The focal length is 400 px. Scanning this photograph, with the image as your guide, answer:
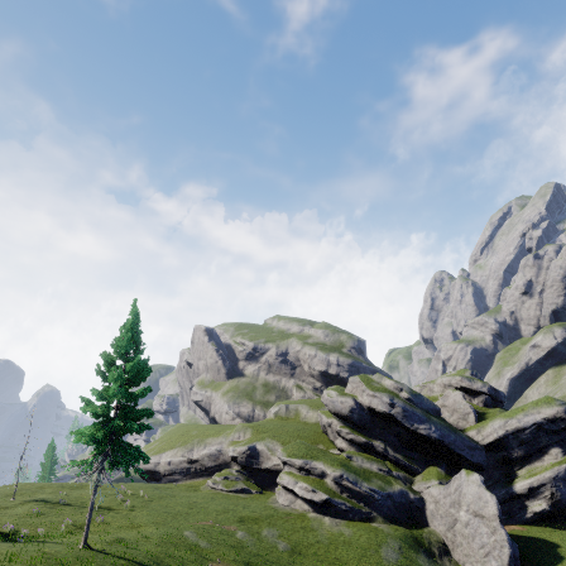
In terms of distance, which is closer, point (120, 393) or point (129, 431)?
point (120, 393)

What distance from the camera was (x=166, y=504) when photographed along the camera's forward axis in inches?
1427

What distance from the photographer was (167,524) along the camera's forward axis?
3062 centimetres

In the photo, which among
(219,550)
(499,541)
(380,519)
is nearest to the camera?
(219,550)

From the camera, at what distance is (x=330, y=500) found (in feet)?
127

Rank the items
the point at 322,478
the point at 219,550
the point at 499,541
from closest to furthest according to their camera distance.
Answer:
the point at 219,550
the point at 499,541
the point at 322,478

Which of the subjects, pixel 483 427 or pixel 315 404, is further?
pixel 315 404

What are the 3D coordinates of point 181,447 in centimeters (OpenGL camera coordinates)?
(-1434, -2349, -5363)

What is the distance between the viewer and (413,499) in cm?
4154

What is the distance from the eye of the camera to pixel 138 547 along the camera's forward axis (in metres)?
24.4

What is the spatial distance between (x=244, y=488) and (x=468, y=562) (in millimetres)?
23016

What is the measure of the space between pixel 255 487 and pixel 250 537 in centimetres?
1471

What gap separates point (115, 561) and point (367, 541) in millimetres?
22753

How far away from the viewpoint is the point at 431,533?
38708 mm

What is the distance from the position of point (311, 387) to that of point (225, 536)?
4423 centimetres

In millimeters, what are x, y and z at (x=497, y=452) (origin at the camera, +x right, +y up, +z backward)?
(23999, -19692, -46335)

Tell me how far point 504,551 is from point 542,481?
11.6 metres

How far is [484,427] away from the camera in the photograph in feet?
158

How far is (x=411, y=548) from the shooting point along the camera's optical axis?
3515 centimetres

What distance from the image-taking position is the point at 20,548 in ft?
58.3

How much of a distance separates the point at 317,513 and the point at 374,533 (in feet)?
19.4

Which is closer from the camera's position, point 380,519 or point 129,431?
point 129,431

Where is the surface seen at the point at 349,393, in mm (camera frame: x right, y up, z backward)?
(8199, -14497, -50998)
